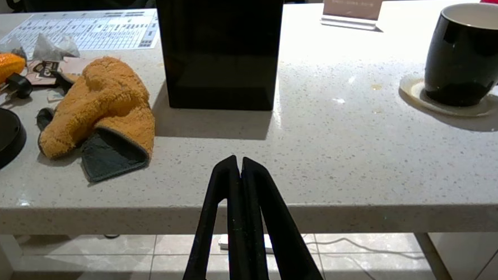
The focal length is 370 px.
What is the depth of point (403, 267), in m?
1.20
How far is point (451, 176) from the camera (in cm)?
34.1
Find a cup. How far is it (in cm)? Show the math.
Location: (475, 54)
Edges: (463, 106), (492, 4)
Span in the image = √((492 - 463)² + (106 - 4)²) = 106 px
Actual span ≈ 12.0 cm
Distance from the camera = focal length × actual span / span in the image = 370 × 12.0 / 106 = 41.9 cm
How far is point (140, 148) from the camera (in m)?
0.34
